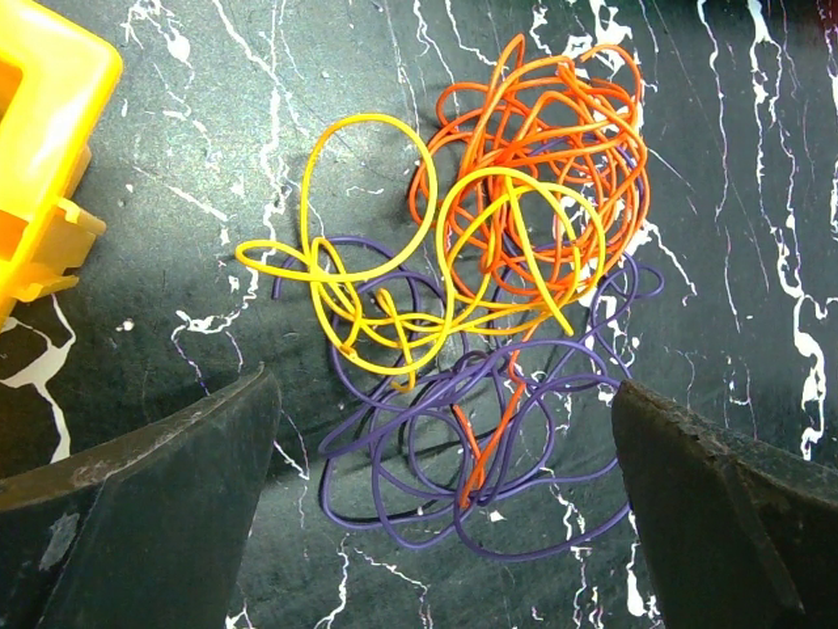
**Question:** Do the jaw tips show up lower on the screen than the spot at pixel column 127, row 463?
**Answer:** no

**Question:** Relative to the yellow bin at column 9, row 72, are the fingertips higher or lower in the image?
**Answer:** lower

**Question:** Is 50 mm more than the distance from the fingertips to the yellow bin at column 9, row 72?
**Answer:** no

